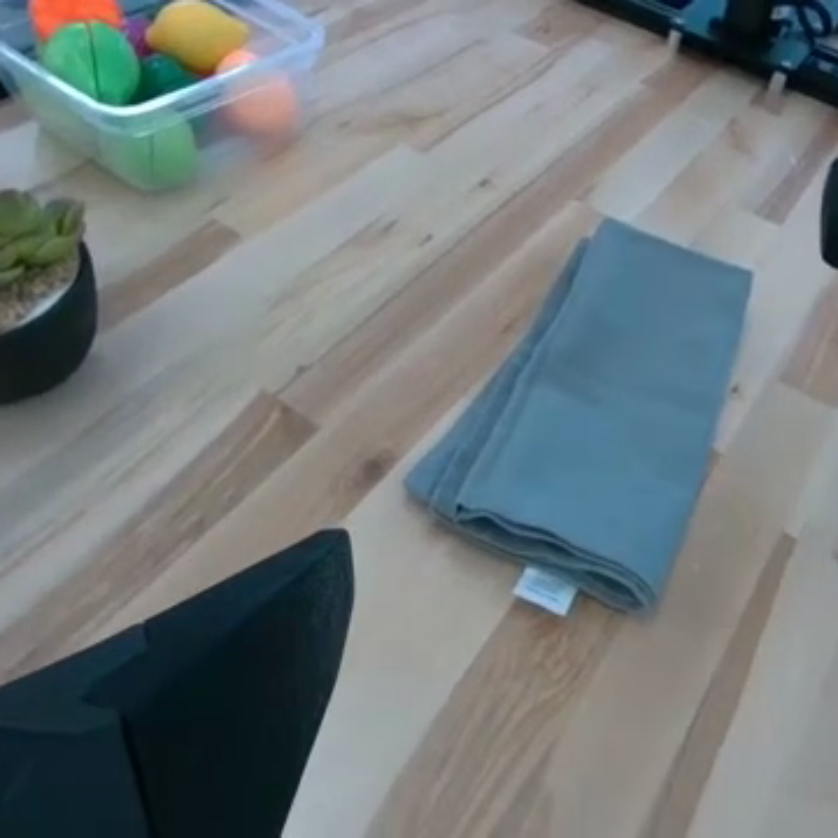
Q: To centre the pale orange ball, which direction would be productive to pan, right or left?
[A] right [B] left
A: B
Q: With x increasing rightward, is the step dx from the grey cloth at (562, 473) to the image centre positive?
[A] yes [B] no
A: B
Q: The grey cloth at (562, 473) sits toward which compass direction, east or west, if this photo was taken with the camera level and looking north?
[A] east [B] west
A: A
Q: Suppose the image were accidentally flipped left-to-right. On which side of centre would the pale orange ball then be, right or left?
[A] left [B] right
A: B
